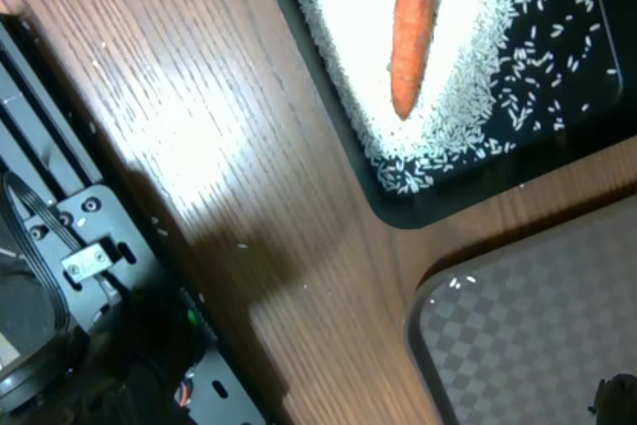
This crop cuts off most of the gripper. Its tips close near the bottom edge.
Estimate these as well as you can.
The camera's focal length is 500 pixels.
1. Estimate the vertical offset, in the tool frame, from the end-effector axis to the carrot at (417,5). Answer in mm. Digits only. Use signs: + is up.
62
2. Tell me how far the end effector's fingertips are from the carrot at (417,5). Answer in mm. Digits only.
237
